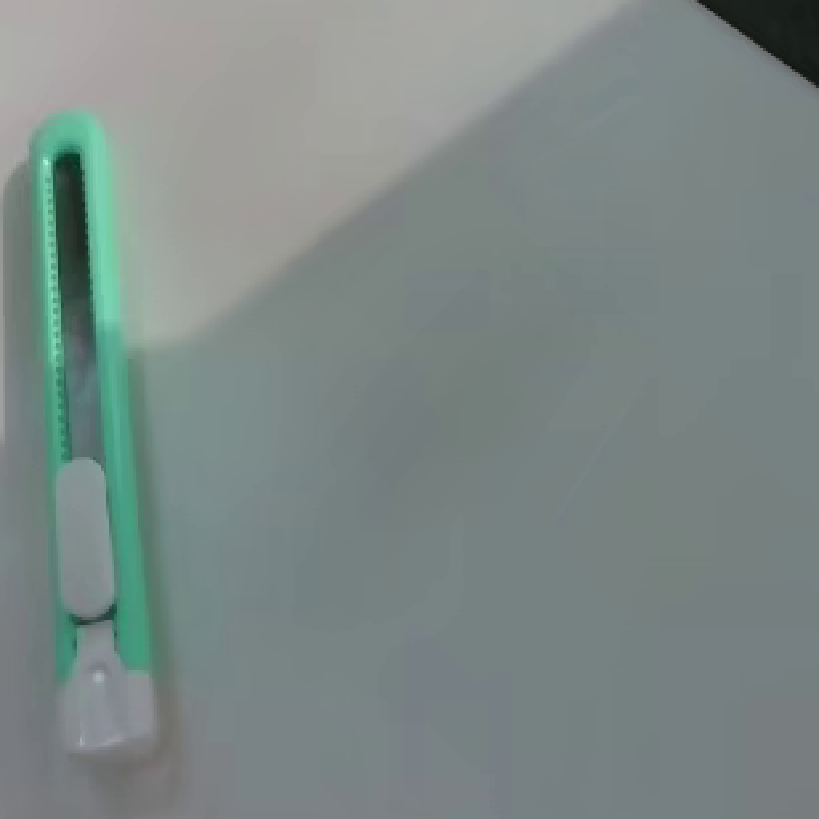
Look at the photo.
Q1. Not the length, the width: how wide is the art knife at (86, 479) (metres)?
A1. 0.015 metres.

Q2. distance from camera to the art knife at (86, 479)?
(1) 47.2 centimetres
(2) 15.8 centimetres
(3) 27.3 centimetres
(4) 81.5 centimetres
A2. 3

